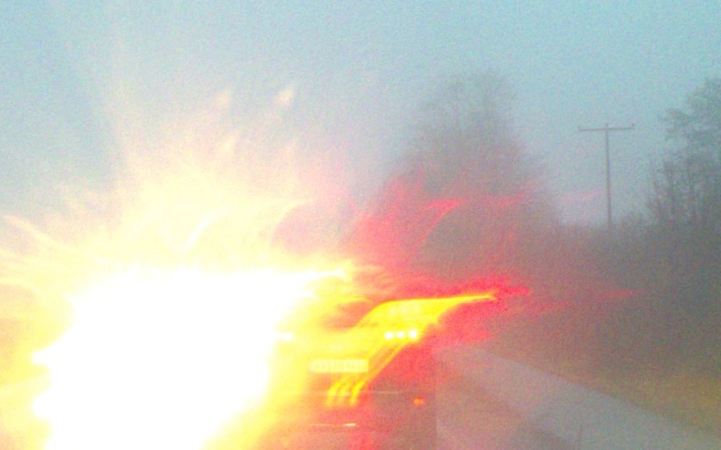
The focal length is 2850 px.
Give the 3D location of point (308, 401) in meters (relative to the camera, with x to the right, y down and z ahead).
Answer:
(-0.45, 1.50, 24.34)

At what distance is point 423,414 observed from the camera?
79.7ft

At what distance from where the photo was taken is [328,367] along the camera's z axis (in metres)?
24.2

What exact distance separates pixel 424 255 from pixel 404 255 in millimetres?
184

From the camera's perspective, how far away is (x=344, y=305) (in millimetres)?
24235

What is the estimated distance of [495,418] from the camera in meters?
24.3

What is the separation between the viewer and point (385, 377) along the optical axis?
956 inches

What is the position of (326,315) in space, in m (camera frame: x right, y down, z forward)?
(-0.29, 0.77, 24.32)

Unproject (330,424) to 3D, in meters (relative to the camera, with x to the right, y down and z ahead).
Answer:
(-0.26, 1.71, 24.60)

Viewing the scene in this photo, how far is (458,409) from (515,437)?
0.53 m

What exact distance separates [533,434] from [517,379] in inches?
19.6

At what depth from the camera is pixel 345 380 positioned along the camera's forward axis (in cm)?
2425

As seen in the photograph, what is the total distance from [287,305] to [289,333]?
0.97 ft

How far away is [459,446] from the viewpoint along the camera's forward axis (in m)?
24.3

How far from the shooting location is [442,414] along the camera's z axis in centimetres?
2429

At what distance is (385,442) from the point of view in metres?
24.4
